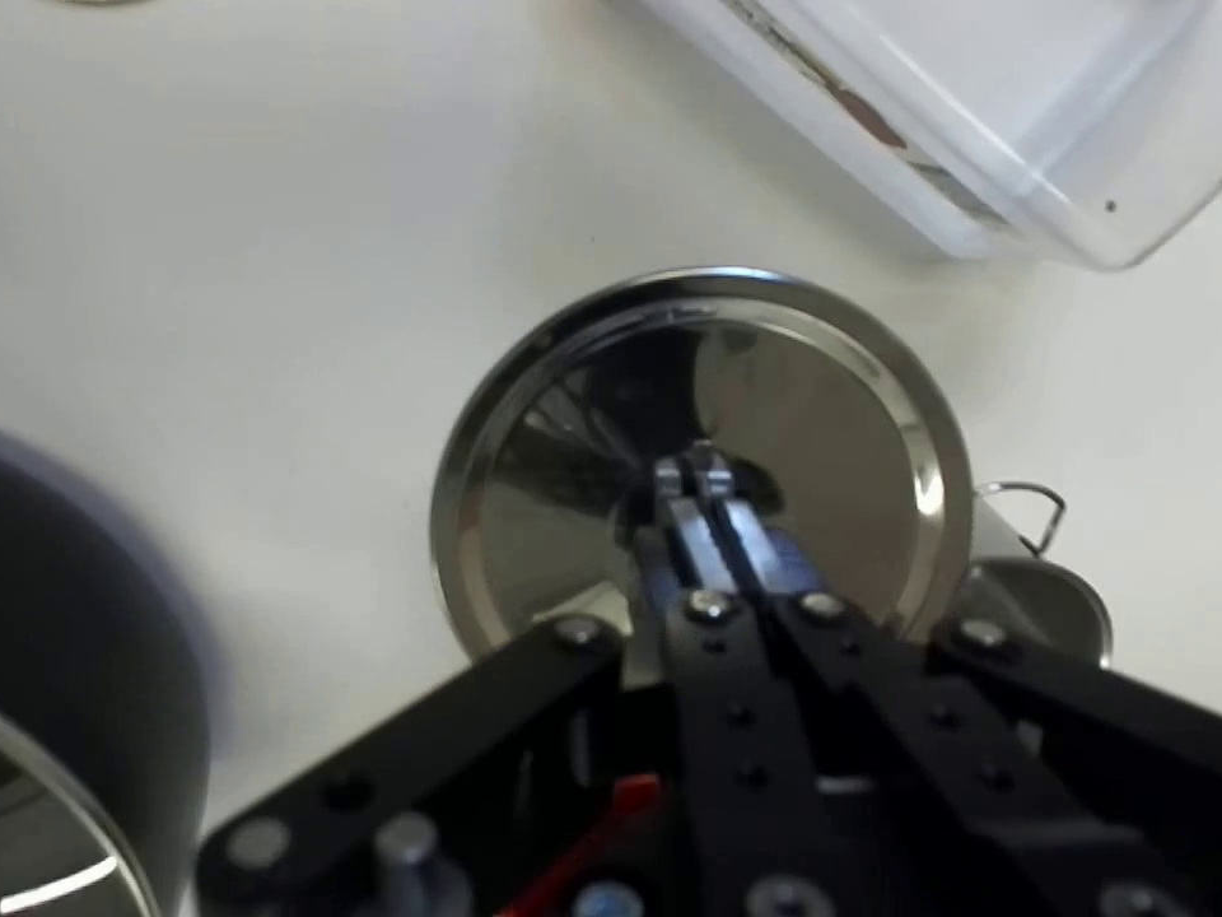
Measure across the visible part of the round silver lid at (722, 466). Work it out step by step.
Actual size: about 10.5 cm
Edges: (432, 516), (956, 426)
Apparent size = sqrt((956 - 432)^2 + (516 - 426)^2) = 532 px
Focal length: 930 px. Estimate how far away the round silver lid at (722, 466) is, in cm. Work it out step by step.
Distance from the camera = focal length * actual size / apparent size = 930 * 10.5 / 532 = 18.4 cm
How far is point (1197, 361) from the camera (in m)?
0.315
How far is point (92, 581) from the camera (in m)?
0.276
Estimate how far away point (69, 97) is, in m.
0.250
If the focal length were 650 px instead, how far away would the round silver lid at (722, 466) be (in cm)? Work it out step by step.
Distance from the camera = focal length * actual size / apparent size = 650 * 10.5 / 532 = 12.8 cm
